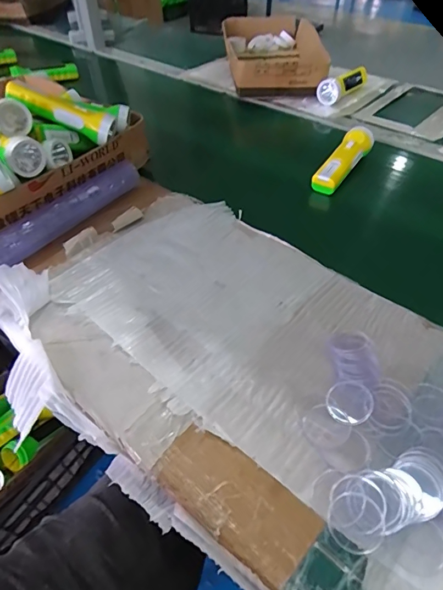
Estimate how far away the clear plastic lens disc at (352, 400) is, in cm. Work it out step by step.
Endpoints: (325, 403), (374, 403)
Actual size ~ 4.9 cm
Apparent size = 374 - 325 = 49 px
Focal length ~ 410 px
Distance from the camera = focal length * actual size / apparent size = 410 * 4.9 / 49 = 41.0 cm
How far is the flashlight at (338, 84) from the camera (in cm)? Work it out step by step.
Endpoints: (317, 99), (365, 68)
Actual size ~ 13.4 cm
Apparent size = sqrt((365 - 317)**2 + (99 - 68)**2) = 57 px
Distance from the camera = focal length * actual size / apparent size = 410 * 13.4 / 57 = 96.4 cm
